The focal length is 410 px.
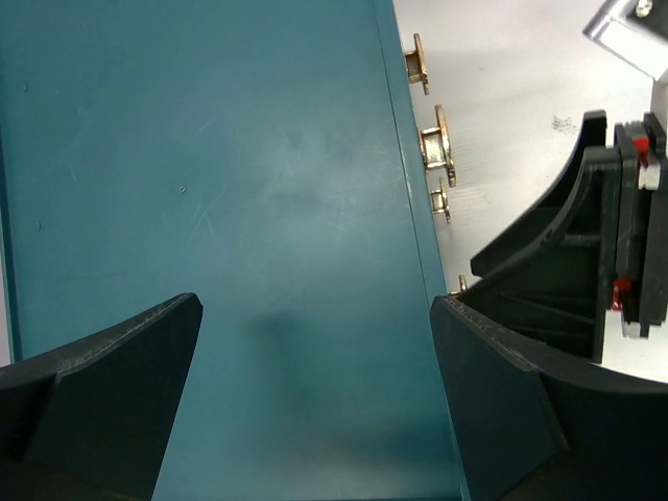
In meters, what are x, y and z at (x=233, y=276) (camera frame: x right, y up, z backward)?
(-0.045, -0.009, -0.188)

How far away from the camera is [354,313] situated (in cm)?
17.2

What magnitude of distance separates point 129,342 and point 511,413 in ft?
0.292

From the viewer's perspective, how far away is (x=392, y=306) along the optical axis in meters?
0.167

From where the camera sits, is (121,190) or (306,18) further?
(121,190)

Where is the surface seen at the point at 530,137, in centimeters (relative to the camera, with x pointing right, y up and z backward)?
(18.2, 10.8, -36.6)

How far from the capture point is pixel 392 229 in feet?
0.553

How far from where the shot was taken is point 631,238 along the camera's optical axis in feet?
0.559

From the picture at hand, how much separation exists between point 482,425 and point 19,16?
0.309 m

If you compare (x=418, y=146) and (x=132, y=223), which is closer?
(x=418, y=146)

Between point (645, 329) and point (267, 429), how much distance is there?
0.584 ft

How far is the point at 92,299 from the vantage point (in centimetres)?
21.0

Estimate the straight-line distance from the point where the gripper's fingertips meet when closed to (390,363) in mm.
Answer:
44

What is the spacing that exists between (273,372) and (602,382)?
13.6cm

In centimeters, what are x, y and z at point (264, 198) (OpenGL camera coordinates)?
(-3.0, 2.6, -18.6)

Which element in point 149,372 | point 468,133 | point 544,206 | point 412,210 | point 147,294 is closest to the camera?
point 149,372

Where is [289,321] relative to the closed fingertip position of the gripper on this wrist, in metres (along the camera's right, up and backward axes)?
(-0.012, -0.012, -0.030)

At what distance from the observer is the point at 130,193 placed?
206 mm

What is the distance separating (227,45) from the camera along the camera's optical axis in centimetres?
19.4

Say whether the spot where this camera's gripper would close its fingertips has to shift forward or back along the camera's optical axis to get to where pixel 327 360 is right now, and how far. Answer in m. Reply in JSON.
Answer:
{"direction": "forward", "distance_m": 0.025}

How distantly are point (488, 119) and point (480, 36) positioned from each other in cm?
8.1

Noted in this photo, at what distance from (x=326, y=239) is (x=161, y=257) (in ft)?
0.278

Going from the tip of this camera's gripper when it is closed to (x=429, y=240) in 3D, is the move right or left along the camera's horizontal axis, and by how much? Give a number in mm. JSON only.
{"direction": "right", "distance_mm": 45}

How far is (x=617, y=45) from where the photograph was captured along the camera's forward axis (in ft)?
0.527

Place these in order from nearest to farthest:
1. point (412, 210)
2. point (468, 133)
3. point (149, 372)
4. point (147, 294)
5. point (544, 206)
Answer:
point (149, 372), point (412, 210), point (147, 294), point (544, 206), point (468, 133)

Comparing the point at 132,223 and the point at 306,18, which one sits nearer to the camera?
the point at 306,18

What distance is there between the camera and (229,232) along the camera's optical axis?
0.623 ft
